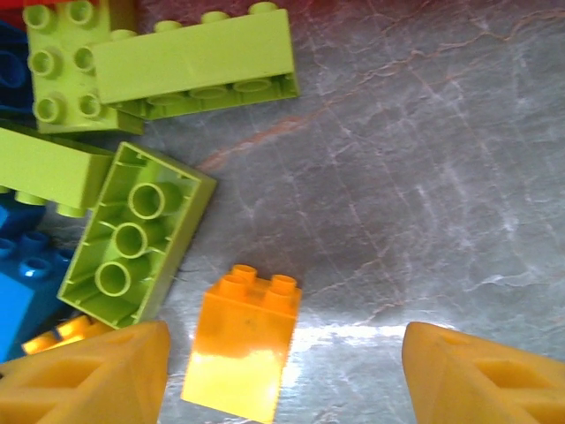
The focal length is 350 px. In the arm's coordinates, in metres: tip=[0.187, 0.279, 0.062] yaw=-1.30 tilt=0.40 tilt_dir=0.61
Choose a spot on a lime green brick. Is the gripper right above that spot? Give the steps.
Lime green brick: pixel (133, 233)
Going straight down, the gripper lands at: (295, 312)
Gap right in the image ~ -0.062 m
Gap up in the image ~ 0.023 m
Image right, in the arm's axes = (cos(yaw), sin(yaw)) = (cos(-1.30), sin(-1.30)) = (0.267, -0.964)
Image up, in the arm's axes = (-sin(yaw), cos(yaw)) = (0.964, 0.267)
Move = gap right * image right + gap up * image up = -0.062 * (0.267, -0.964) + 0.023 * (0.964, 0.267) = (0.006, 0.066) m
Target = tip + move = (0.187, 0.279) + (0.006, 0.066) = (0.193, 0.345) m
Distance to move = sqrt(0.006**2 + 0.066**2) = 0.066 m
Lined up (within 0.02 m)? 0.066 >= 0.02, so no
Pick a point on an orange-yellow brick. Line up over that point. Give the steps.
Orange-yellow brick: pixel (240, 349)
Going straight down, the gripper lands at: (295, 312)
Gap right in the image ~ -0.018 m
Gap up in the image ~ -0.012 m
Image right, in the arm's axes = (cos(yaw), sin(yaw)) = (cos(-1.30), sin(-1.30)) = (0.267, -0.964)
Image up, in the arm's axes = (-sin(yaw), cos(yaw)) = (0.964, 0.267)
Move = gap right * image right + gap up * image up = -0.018 * (0.267, -0.964) + (-0.012) * (0.964, 0.267) = (-0.016, 0.014) m
Target = tip + move = (0.187, 0.279) + (-0.016, 0.014) = (0.171, 0.293) m
Distance to move = sqrt((-0.016)**2 + 0.014**2) = 0.021 m
Lined up before the move (within 0.02 m)? 0.021 >= 0.02, so no
